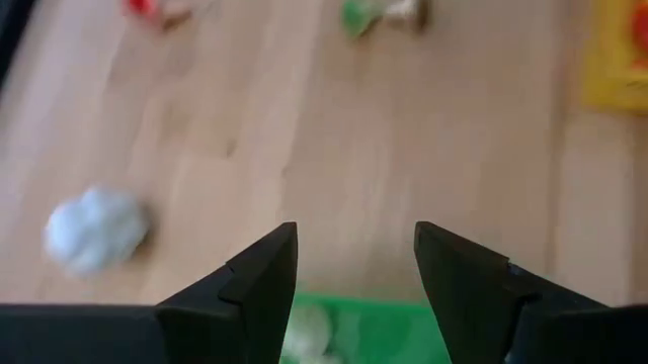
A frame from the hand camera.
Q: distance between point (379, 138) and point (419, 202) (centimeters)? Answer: I'd say 5.7cm.
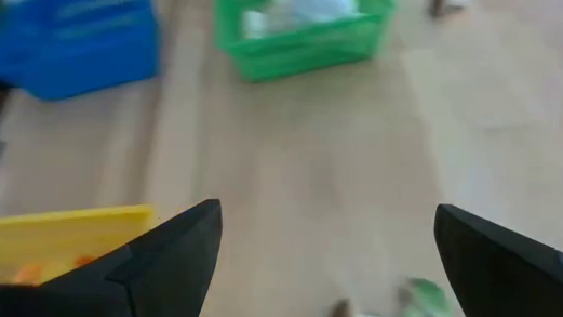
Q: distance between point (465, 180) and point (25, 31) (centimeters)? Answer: I'd say 46.7cm.
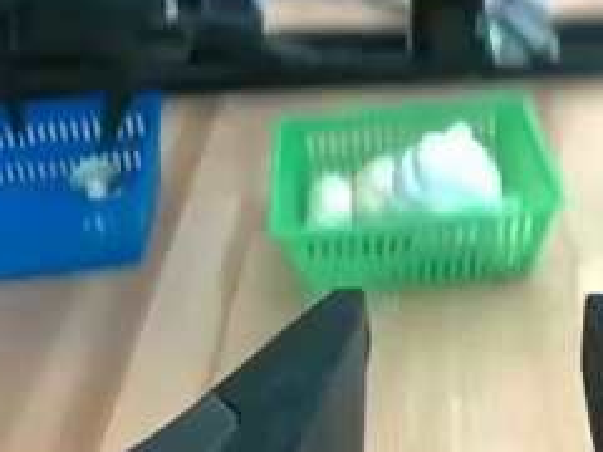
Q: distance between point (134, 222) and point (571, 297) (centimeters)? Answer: I'd say 24.6cm.
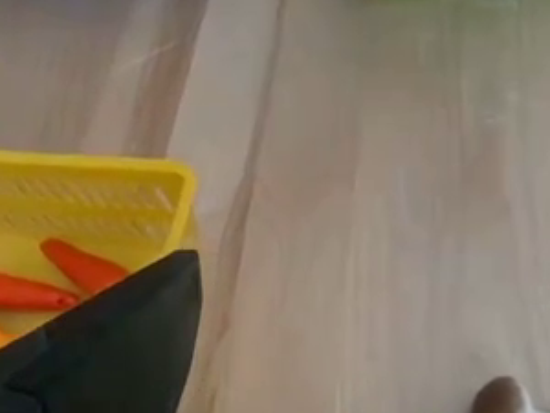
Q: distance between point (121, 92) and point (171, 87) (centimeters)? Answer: I'd say 2.7cm.
